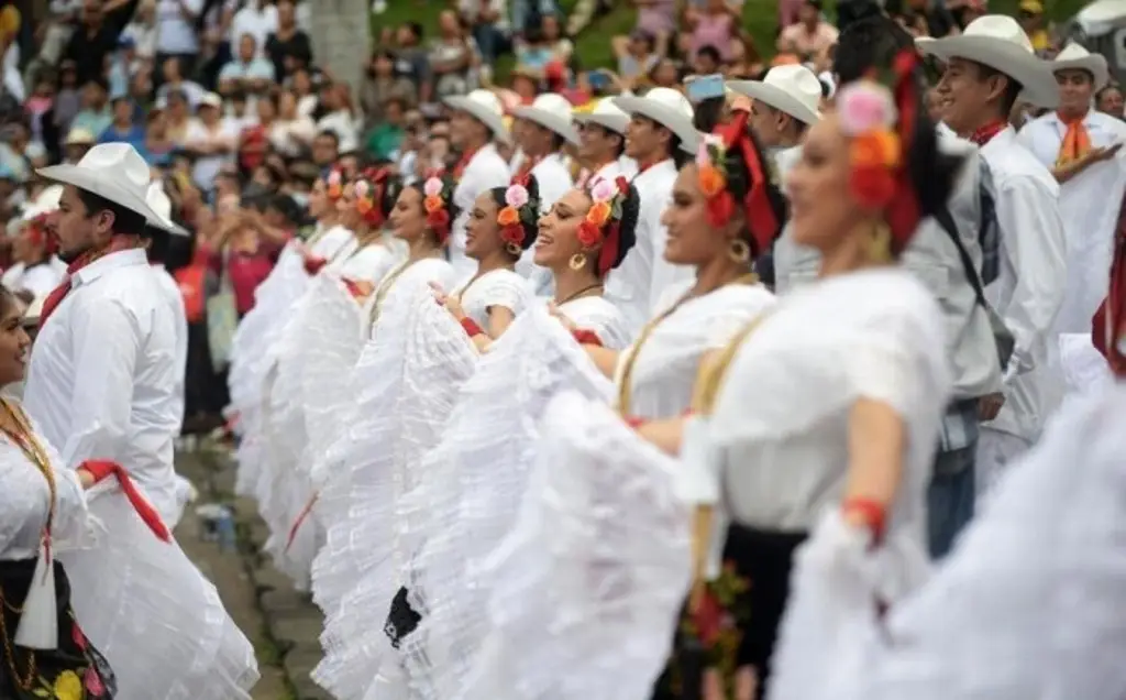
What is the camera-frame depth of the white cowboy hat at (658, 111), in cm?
1024.2
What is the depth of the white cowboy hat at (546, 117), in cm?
1282.0
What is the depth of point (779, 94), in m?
8.500
